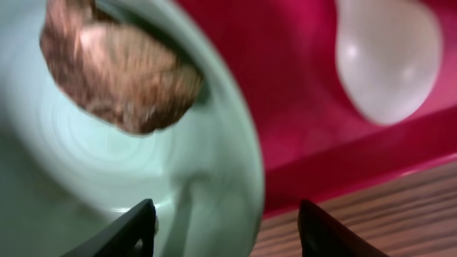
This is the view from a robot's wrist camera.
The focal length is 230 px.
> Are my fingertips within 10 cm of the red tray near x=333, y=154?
Yep.
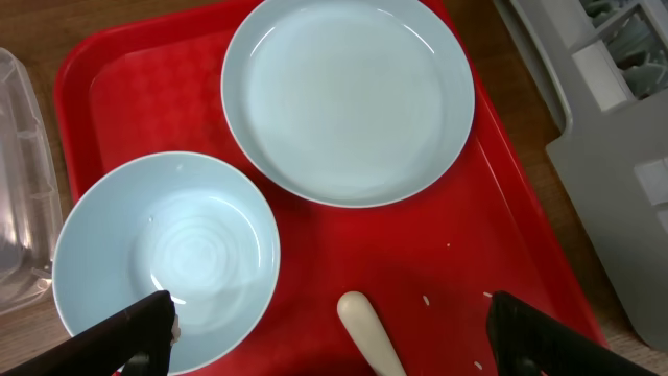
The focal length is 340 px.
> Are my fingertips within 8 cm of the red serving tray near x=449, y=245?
Nope.
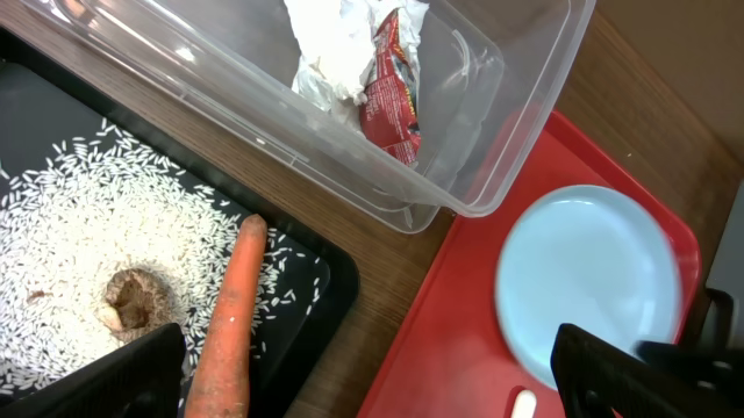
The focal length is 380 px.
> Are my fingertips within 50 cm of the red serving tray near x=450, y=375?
Yep.
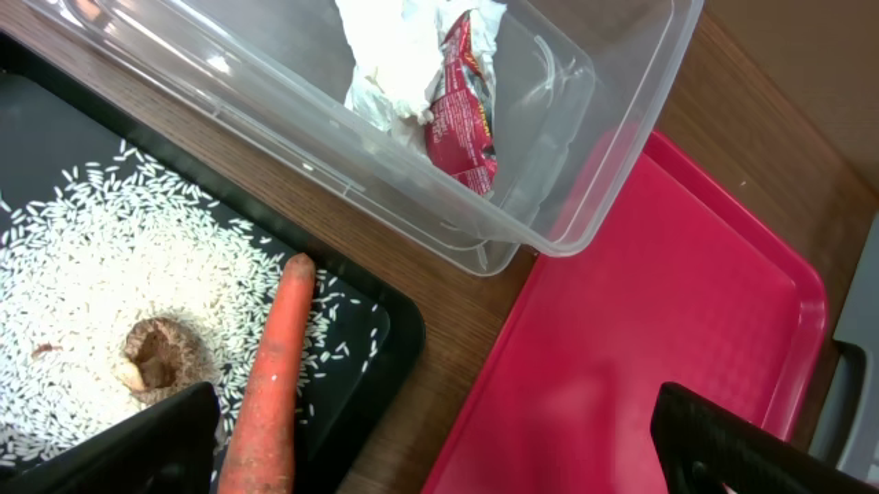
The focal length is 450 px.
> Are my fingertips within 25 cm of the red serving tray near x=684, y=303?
Nope.
